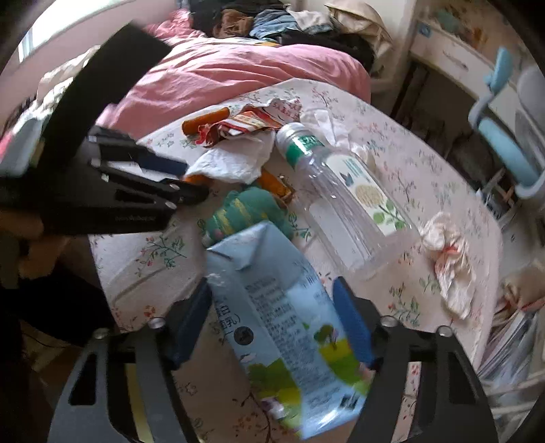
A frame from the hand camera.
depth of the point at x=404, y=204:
20.9 cm
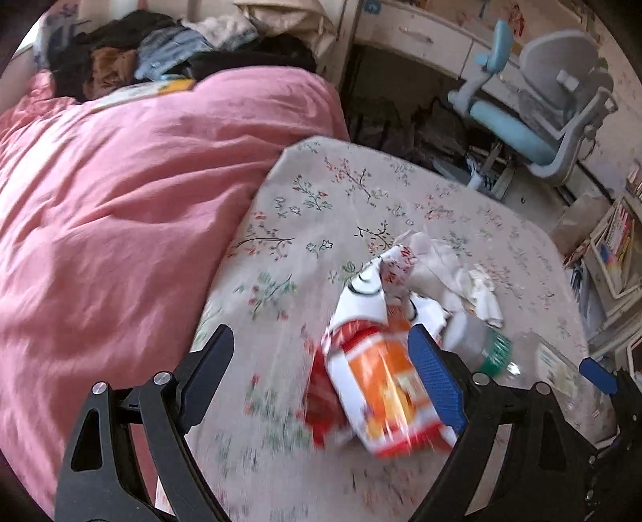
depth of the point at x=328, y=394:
12.2 cm
